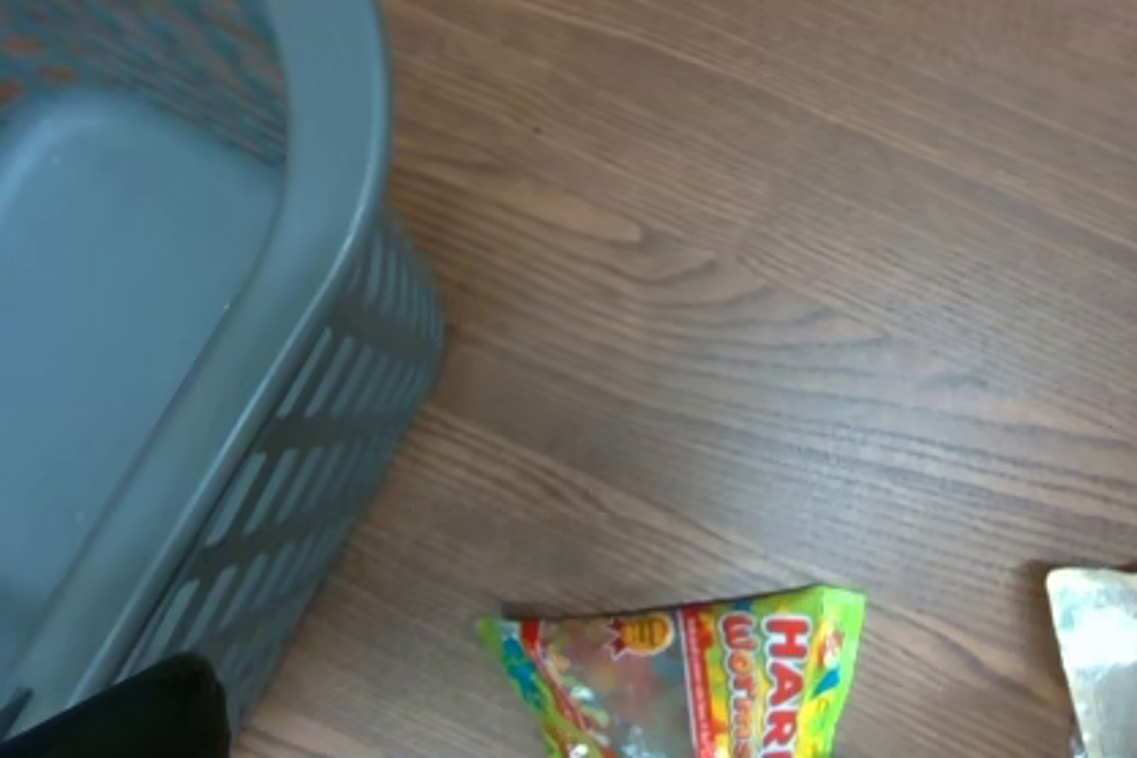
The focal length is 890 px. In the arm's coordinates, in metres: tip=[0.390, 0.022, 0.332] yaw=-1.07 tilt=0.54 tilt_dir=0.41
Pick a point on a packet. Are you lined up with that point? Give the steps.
Packet: at (685, 696)
Where the gripper would land: (646, 520)
Gap right in the image ≈ 0.017 m
Gap up in the image ≈ -0.074 m
Image right, in the arm's axes = (cos(yaw), sin(yaw)) = (cos(-1.07), sin(-1.07)) = (0.480, -0.877)
Image up, in the arm's axes = (-sin(yaw), cos(yaw)) = (0.877, 0.480)
Move = gap right · image right + gap up · image up = 0.017 · (0.480, -0.877) + (-0.074) · (0.877, 0.480) = (-0.057, -0.050) m
Target = tip + move = (0.390, 0.022) + (-0.057, -0.050) = (0.333, -0.028) m
Distance to move = √((-0.057)² + (-0.050)²) = 0.076 m
Lined up (within 0.02 m)? 0.076 ≥ 0.02, so no
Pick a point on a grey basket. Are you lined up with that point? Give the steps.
Grey basket: at (121, 314)
Where the gripper would land: (646, 520)
Gap right in the image ≈ -0.260 m
Gap up in the image ≈ 0.098 m
Image right, in the arm's axes = (cos(yaw), sin(yaw)) = (cos(-1.07), sin(-1.07)) = (0.480, -0.877)
Image up, in the arm's axes = (-sin(yaw), cos(yaw)) = (0.877, 0.480)
Move = gap right · image right + gap up · image up = -0.260 · (0.480, -0.877) + 0.098 · (0.877, 0.480) = (-0.039, 0.275) m
Target = tip + move = (0.390, 0.022) + (-0.039, 0.275) = (0.351, 0.297) m
Distance to move = √((-0.039)² + 0.275²) = 0.278 m
Lined up (within 0.02 m)? 0.278 ≥ 0.02, so no
